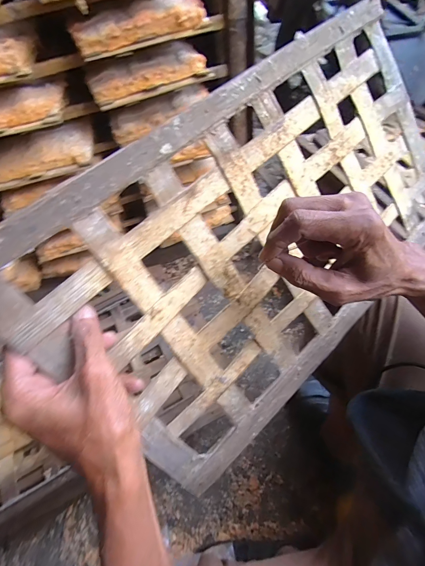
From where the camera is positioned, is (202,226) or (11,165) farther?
(11,165)

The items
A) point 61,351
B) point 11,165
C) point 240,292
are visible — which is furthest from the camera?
point 11,165

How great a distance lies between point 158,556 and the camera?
23.1 cm

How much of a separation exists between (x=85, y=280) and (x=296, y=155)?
26.1 cm

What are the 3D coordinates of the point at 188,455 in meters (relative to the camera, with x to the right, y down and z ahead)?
(-0.027, 0.182, 0.322)

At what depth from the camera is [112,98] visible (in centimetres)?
54.1

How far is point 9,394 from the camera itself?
21.3 centimetres

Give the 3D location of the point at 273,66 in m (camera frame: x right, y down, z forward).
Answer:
(0.062, -0.221, 0.301)

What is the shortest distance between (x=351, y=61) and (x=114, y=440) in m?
0.466

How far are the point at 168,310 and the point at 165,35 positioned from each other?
480 mm

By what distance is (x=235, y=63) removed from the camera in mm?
595

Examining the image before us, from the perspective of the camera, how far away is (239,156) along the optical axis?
301mm

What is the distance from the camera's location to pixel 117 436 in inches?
8.52

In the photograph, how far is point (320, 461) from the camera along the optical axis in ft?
2.260

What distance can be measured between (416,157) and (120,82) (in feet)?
1.660

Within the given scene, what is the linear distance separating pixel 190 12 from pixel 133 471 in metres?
0.646

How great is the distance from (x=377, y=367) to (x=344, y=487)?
36.9 centimetres

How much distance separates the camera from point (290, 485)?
0.665 meters

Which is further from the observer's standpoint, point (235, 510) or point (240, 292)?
point (235, 510)

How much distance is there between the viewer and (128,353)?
0.276m

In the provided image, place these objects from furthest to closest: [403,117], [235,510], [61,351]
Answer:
[235,510], [403,117], [61,351]

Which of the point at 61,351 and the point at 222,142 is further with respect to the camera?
the point at 222,142

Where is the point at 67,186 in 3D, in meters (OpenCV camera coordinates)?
(-0.113, -0.076, 0.230)
